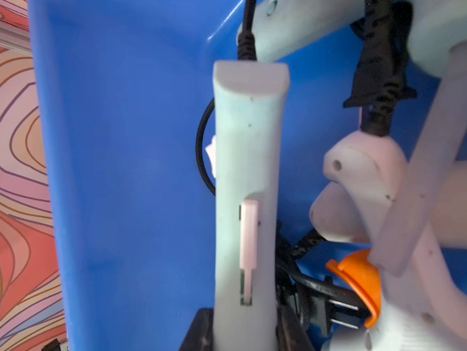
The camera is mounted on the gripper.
<question>For the fingers to point straight at the orange trigger at column 366, row 275, how much horizontal and vertical travel is needed in m? Roughly is fine.</question>
<answer>0.06 m to the right, then 0.00 m up</answer>
<question>Advance the TCP 0.01 m along its approach direction: would it remain short of the orange trigger at column 366, row 275? (yes/no)</question>
<answer>yes</answer>
